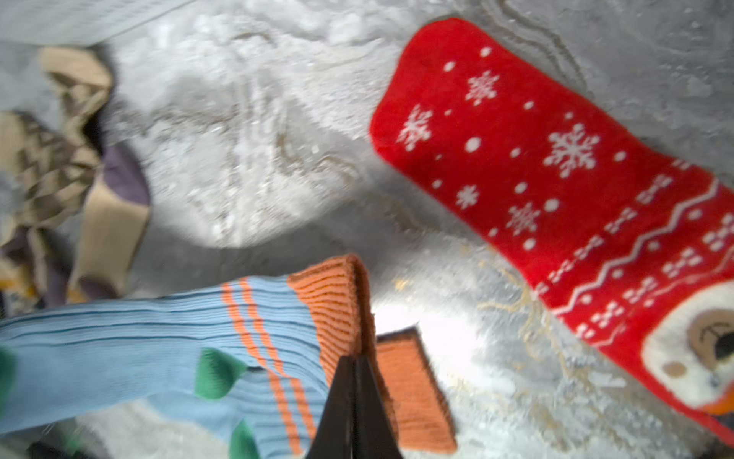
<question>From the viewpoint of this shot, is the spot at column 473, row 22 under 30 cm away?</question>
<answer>yes</answer>
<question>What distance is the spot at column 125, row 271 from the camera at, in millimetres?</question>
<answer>approximately 269 mm</answer>
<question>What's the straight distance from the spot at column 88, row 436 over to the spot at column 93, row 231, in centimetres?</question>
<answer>approximately 26.7 cm</answer>
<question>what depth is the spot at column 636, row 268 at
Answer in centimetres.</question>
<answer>approximately 11.8 cm</answer>
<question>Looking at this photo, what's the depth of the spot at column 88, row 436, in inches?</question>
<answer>approximately 13.3 in</answer>
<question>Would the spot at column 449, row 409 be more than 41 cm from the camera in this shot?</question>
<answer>no</answer>
